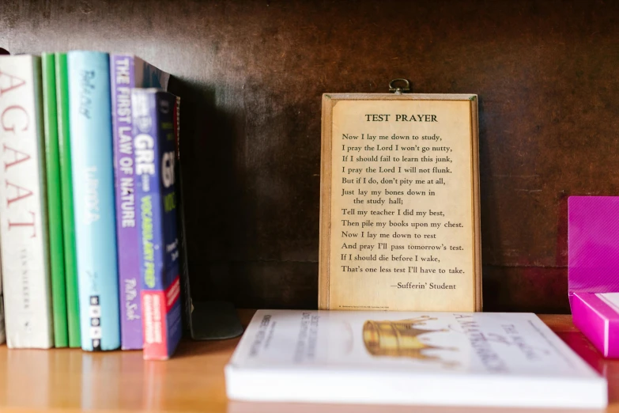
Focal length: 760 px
**Is the gap between the camera and the surface at (16, 64) smaller than 30 cm? Reply YES or NO.**
NO

**Compare the depth of the surface at (225, 244) and the white book seen at (409, 361); which is closer to the camera?**
The white book seen at (409, 361)

**What's the as-the-crow-flies distance from the bookend seen at (198, 311) to the white book seen at (409, 361)? No need to be exact.**
20 cm

**Next: the teal book seen at (93, 198) or the bookend seen at (198, 311), which is closer to the camera?**
The teal book

**depth of the green book spine seen at (53, 200)
No need to be exact.**
54 cm

**Give me the depth of the purple book spine seen at (126, 202). No need to be exact.**
53 cm

**how far between the green book spine seen at (53, 200) and the teal book seen at (93, 198)
No need to be exact.**
3 cm

